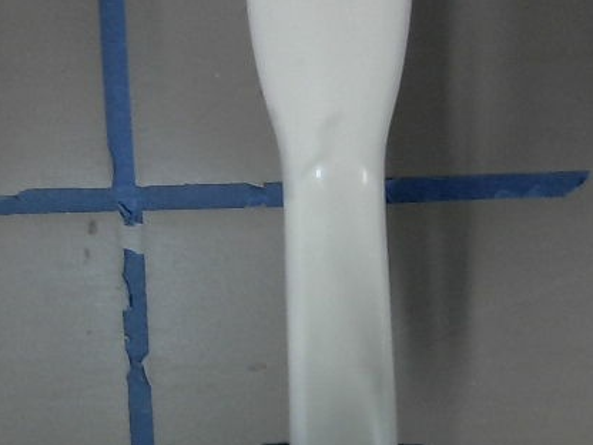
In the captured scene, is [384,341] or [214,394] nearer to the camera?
[384,341]

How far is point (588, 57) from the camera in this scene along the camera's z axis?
0.261 m

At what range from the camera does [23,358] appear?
276 millimetres

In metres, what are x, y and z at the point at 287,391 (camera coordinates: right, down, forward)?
(-0.004, 0.072, 0.278)

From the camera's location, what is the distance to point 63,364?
276 millimetres

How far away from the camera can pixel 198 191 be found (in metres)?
0.267

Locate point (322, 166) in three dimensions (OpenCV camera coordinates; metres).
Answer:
(0.006, -0.012, 0.144)

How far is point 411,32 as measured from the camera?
0.260 metres

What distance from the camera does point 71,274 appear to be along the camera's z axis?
0.890 ft

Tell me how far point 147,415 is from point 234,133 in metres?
0.125

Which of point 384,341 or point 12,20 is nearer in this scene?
point 384,341

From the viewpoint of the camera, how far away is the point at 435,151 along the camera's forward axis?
0.265 m

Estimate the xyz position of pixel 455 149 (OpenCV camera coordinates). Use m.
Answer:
(0.063, -0.029, 0.265)

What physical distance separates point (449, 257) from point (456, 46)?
8.3 centimetres

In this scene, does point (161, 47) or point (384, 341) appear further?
point (161, 47)

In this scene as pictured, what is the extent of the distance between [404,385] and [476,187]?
0.088 meters

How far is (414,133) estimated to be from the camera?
264 mm

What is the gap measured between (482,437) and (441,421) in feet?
0.063

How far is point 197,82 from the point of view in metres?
0.262

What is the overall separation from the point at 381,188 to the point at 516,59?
144 millimetres
